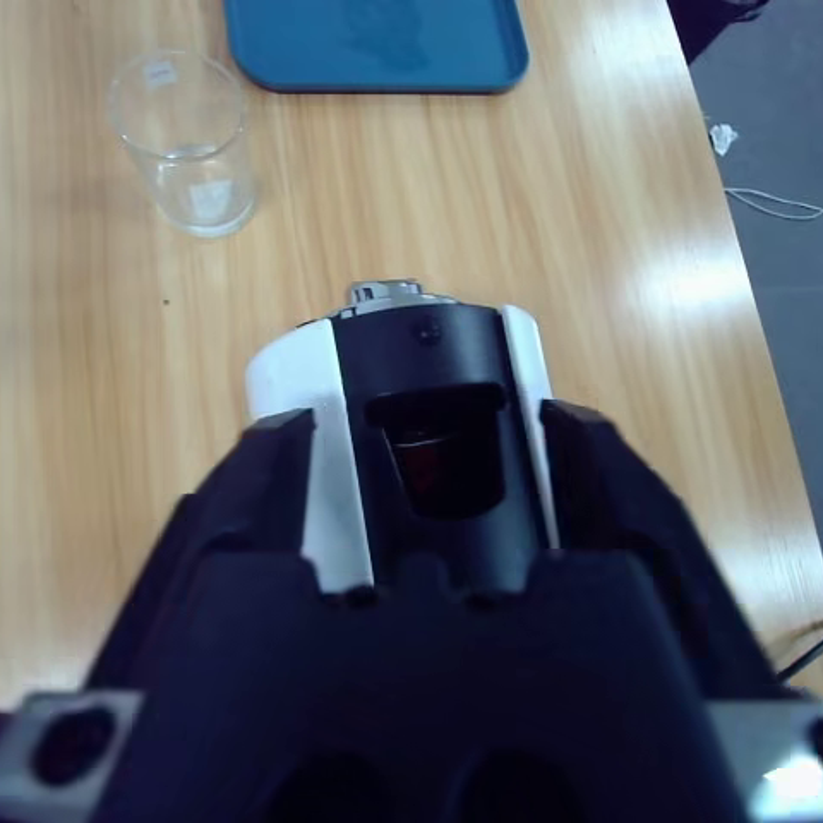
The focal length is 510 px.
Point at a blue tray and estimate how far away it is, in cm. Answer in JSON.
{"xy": [438, 47], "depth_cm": 40.8}
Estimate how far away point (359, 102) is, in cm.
39.0
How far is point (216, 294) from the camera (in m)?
0.346
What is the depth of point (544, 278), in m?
0.397
